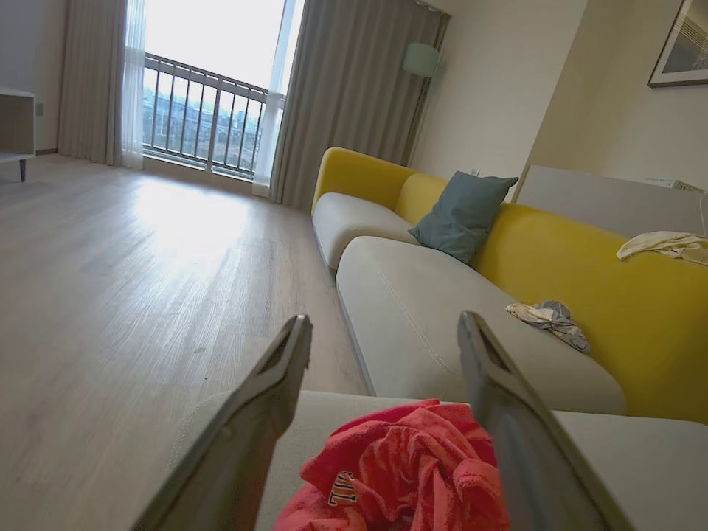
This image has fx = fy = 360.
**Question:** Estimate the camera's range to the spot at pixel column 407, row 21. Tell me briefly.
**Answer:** Estimated at 10.6ft.

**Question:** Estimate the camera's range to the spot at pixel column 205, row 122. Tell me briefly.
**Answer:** Estimated at 10.8ft.

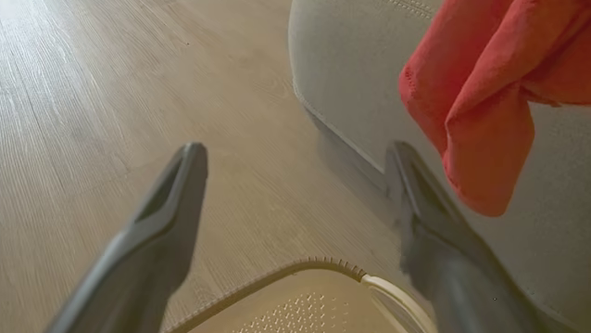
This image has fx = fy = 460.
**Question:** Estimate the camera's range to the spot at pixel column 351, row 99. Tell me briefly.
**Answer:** Estimated at 1.9ft.

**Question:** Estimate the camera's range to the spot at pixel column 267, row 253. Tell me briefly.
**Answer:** Estimated at 2.1ft.

